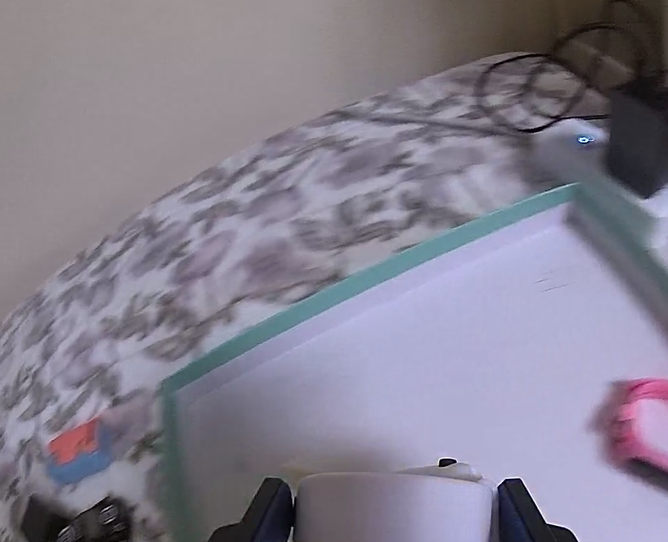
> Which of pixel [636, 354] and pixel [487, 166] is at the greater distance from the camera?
pixel [487, 166]
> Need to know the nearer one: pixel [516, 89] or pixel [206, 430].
pixel [206, 430]
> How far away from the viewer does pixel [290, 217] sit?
about 359mm
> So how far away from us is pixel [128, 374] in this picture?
about 319mm
